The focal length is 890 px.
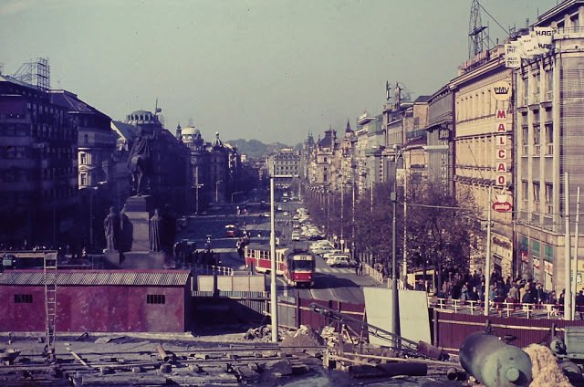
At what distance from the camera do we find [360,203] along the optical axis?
7175 centimetres

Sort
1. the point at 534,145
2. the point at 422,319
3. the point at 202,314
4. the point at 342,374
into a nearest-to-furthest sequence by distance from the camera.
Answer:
the point at 342,374 → the point at 422,319 → the point at 202,314 → the point at 534,145

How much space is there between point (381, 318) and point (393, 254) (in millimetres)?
2831

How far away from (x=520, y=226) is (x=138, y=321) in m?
23.3

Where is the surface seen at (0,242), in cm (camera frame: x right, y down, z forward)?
(-2031, 340, 6219)

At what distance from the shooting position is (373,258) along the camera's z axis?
60344 mm

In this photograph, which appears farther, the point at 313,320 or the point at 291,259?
the point at 291,259

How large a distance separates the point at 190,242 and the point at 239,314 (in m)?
39.5

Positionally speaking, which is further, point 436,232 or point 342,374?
point 436,232

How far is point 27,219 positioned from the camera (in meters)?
68.1

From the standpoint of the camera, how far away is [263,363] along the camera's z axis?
22297mm

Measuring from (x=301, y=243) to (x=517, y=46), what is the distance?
31940mm

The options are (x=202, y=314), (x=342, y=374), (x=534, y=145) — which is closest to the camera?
(x=342, y=374)

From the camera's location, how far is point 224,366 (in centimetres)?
2222

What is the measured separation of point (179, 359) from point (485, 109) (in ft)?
127

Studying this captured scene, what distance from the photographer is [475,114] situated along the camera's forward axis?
6094 cm

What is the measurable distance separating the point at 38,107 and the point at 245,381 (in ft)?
194

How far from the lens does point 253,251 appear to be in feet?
190

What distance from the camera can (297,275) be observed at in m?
50.9

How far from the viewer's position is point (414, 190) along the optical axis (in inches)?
2206

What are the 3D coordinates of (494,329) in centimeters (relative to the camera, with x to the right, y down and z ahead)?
(684, 462, 3022)

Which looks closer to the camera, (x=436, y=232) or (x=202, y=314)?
(x=202, y=314)

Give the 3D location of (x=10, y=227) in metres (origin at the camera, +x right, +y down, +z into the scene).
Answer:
(-20.63, 2.51, 65.44)
